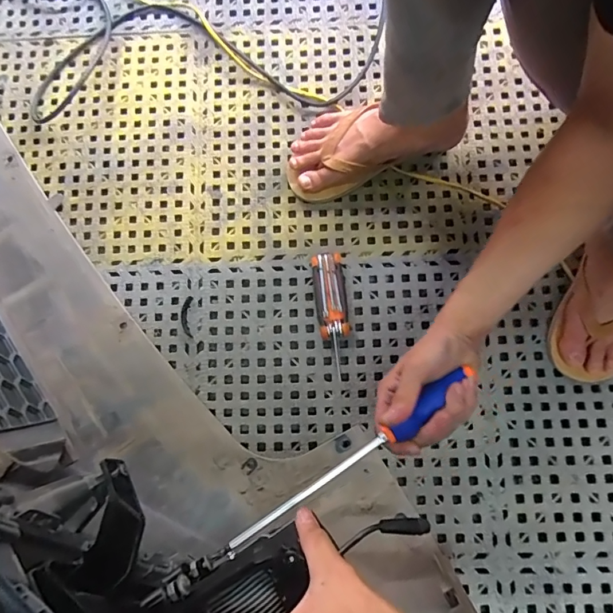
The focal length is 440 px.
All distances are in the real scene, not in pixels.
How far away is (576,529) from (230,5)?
895 mm

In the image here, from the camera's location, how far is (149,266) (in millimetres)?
627

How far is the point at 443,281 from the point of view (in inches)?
23.87

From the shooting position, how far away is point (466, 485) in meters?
0.554

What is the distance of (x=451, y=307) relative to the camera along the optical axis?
0.450 m

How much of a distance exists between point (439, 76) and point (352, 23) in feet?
1.087

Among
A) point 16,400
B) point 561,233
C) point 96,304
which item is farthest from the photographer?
point 96,304

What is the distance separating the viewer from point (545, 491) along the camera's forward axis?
54.8 centimetres

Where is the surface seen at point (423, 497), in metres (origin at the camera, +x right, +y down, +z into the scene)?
(0.148, 0.242, 0.553)

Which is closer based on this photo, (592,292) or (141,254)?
(592,292)

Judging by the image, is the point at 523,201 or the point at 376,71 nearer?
the point at 523,201

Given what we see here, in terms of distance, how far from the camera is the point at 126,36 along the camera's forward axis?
2.281 ft

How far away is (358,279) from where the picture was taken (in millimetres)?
611

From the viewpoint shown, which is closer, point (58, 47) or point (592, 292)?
point (592, 292)

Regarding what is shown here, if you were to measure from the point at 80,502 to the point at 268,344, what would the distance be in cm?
28.7

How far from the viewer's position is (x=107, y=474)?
0.390 m

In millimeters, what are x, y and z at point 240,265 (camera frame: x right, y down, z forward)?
(-95, -59, 624)

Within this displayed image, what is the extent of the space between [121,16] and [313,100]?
0.344m

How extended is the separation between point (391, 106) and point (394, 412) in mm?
339

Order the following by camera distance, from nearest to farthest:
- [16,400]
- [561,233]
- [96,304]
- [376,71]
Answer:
[561,233], [16,400], [96,304], [376,71]

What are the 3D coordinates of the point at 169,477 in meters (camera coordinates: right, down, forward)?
(-0.177, 0.220, 0.563)

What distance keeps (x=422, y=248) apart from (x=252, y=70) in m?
0.381

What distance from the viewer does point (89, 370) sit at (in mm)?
597
